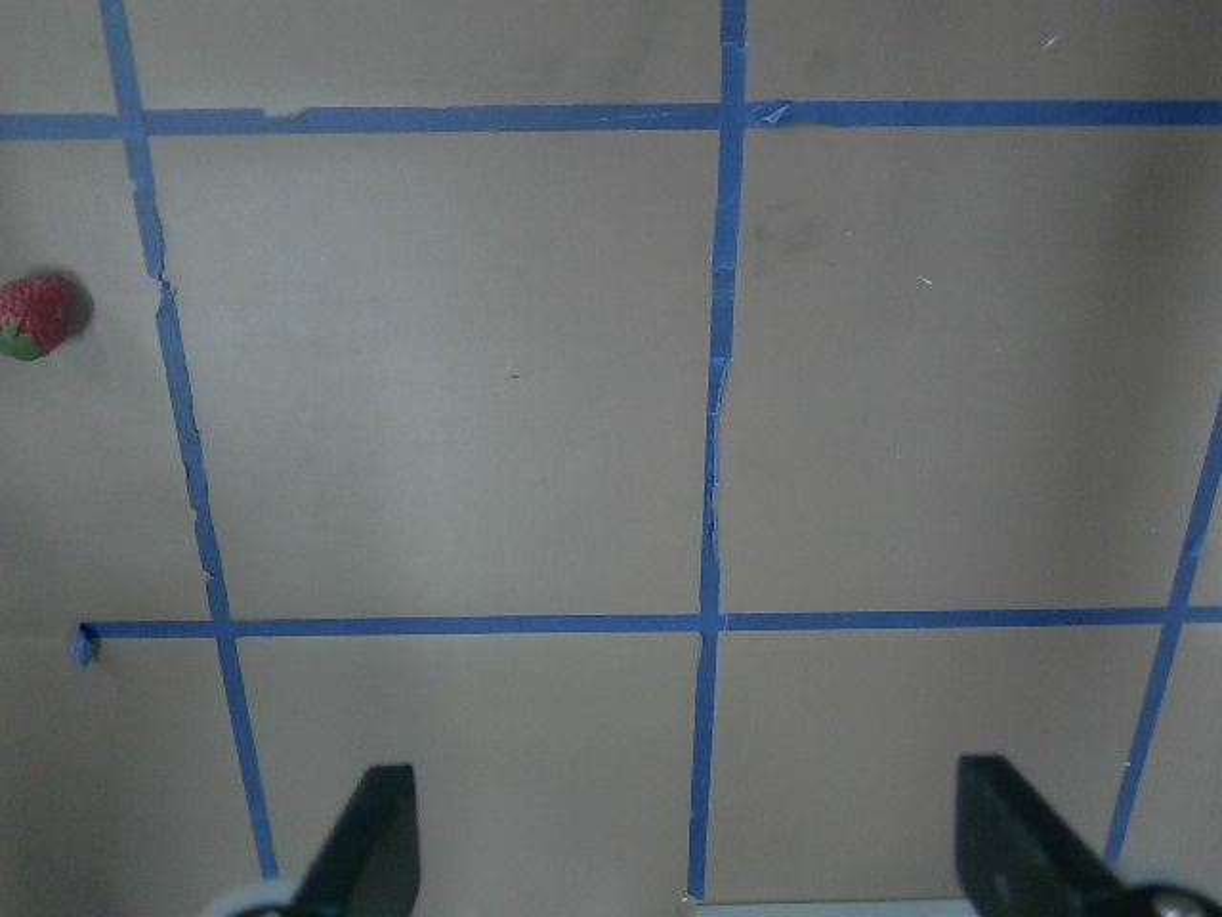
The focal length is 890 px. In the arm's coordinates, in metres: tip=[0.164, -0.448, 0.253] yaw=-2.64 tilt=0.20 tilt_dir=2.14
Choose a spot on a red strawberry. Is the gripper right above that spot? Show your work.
Red strawberry: pixel (35, 304)
Spot straight below the gripper: (635, 420)
Gap right in the picture ≈ -0.246 m
Gap up in the picture ≈ 0.062 m
Picture right, in the arm's axes = (cos(yaw), sin(yaw)) = (cos(-2.64), sin(-2.64)) = (-0.877, -0.481)
Picture up, in the arm's axes = (-sin(yaw), cos(yaw)) = (0.481, -0.877)
Move = gap right × picture right + gap up × picture up = -0.246 × (-0.877, -0.481) + 0.062 × (0.481, -0.877) = (0.246, 0.064) m
Goal = tip + move = (0.164, -0.448) + (0.246, 0.064) = (0.410, -0.384) m
Length of the move = √(0.246² + 0.064²) = 0.254 m
Lined up (within 0.02 m)? 0.254 ≥ 0.02, so no
